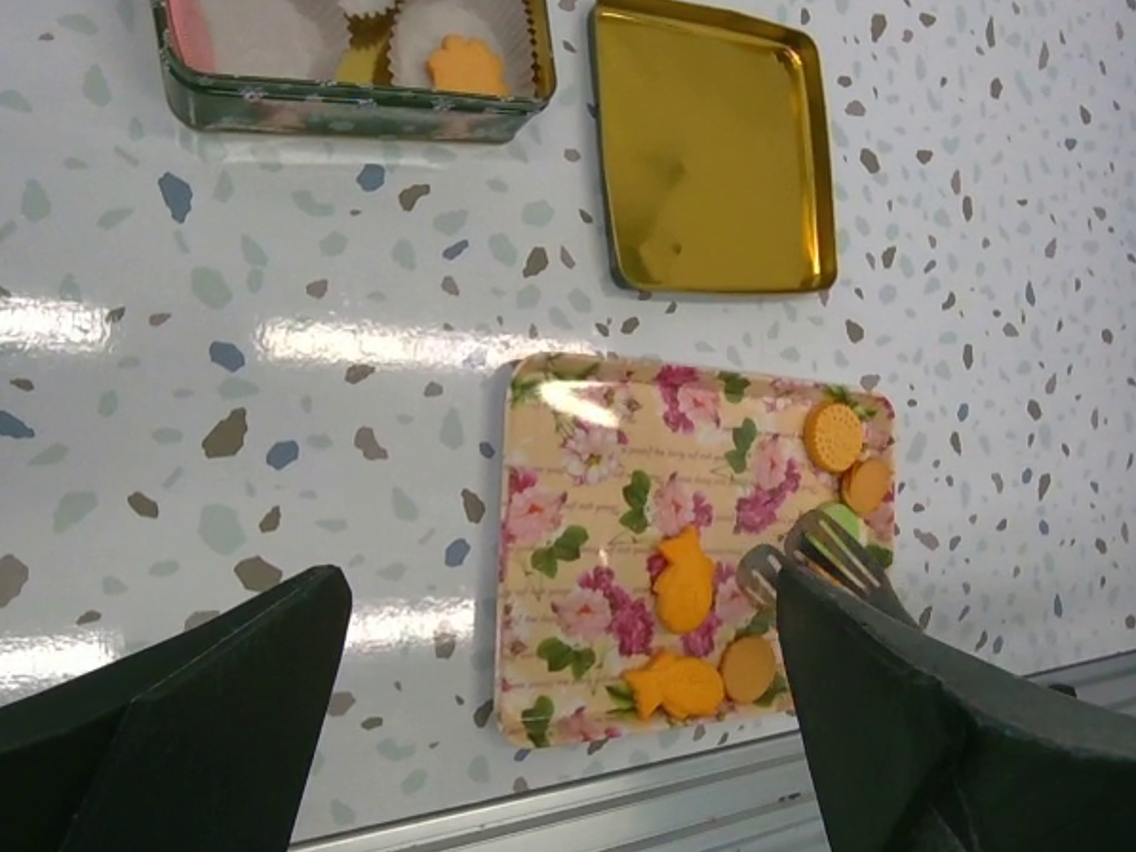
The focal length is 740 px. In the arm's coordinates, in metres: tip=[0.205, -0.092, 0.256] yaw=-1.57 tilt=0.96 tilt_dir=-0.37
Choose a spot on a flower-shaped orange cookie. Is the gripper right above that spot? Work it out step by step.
Flower-shaped orange cookie: pixel (463, 65)
Going straight down, the gripper lands at: (349, 518)
Gap right in the image: about 0.048 m
Gap up in the image: about 0.229 m
Image right, in the arm's axes = (cos(yaw), sin(yaw)) = (cos(-1.57), sin(-1.57)) = (0.001, -1.000)
Image up, in the arm's axes = (-sin(yaw), cos(yaw)) = (1.000, 0.001)
Move = gap right * image right + gap up * image up = 0.048 * (0.001, -1.000) + 0.229 * (1.000, 0.001) = (0.229, -0.048) m
Goal = tip + move = (0.205, -0.092) + (0.229, -0.048) = (0.434, -0.140) m
Length of the move = sqrt(0.229^2 + (-0.048)^2) = 0.234 m
Lined up (within 0.02 m)? 0.234 >= 0.02, so no
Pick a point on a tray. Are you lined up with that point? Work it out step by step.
Tray: pixel (712, 118)
Going straight down, the gripper lands at: (349, 518)
Gap right in the image: about 0.218 m
Gap up in the image: about 0.250 m
Image right, in the arm's axes = (cos(yaw), sin(yaw)) = (cos(-1.57), sin(-1.57)) = (0.001, -1.000)
Image up, in the arm's axes = (-sin(yaw), cos(yaw)) = (1.000, 0.001)
Move = gap right * image right + gap up * image up = 0.218 * (0.001, -1.000) + 0.250 * (1.000, 0.001) = (0.250, -0.218) m
Goal = tip + move = (0.205, -0.092) + (0.250, -0.218) = (0.455, -0.310) m
Length of the move = sqrt(0.250^2 + (-0.218)^2) = 0.332 m
Lined up (within 0.02 m)? 0.332 >= 0.02, so no
